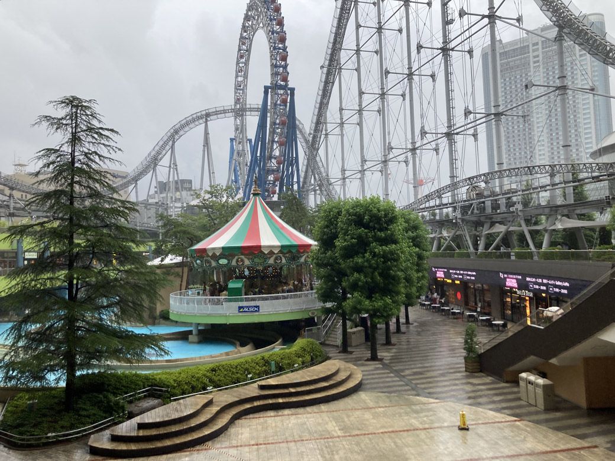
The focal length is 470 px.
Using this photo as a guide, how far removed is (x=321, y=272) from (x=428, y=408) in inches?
292

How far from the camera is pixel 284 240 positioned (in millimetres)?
23797

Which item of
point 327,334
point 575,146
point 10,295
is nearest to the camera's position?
point 10,295

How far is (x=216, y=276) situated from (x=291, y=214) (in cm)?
1293

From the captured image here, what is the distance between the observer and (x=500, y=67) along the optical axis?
45938 millimetres

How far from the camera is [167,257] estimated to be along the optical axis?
38.2 meters

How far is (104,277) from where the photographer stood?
1234cm

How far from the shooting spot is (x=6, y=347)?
60.5 feet

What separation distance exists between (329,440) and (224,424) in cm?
274

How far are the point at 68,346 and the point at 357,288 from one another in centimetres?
1017

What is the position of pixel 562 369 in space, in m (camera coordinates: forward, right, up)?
(13.73, 7.46, -4.07)

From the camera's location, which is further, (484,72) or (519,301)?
(484,72)

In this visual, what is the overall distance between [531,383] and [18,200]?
41112 millimetres

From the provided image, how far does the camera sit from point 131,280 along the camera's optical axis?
12758 millimetres

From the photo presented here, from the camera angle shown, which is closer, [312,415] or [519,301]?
[312,415]

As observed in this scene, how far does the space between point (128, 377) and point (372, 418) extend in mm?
7252

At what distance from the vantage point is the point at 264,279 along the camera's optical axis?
25922 millimetres

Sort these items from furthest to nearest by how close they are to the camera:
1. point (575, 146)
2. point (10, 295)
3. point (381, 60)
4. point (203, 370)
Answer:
point (575, 146), point (381, 60), point (203, 370), point (10, 295)

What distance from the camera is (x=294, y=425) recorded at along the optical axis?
40.0ft

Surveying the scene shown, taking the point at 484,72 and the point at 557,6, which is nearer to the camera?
the point at 557,6

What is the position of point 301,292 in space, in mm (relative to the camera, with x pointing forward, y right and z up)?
(22328, -267, -2966)

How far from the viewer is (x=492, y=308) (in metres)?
25.7

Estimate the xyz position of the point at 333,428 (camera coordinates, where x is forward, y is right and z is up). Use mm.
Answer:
(11906, 667, -5030)
